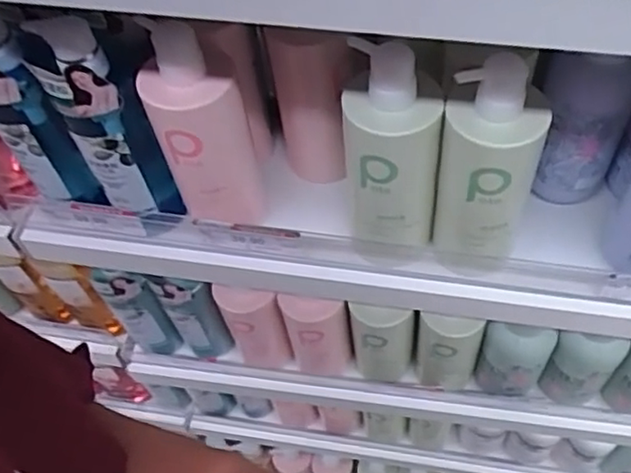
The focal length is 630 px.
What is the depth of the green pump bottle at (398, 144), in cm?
53.6
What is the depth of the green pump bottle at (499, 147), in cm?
52.8
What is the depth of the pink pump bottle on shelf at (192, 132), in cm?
53.3
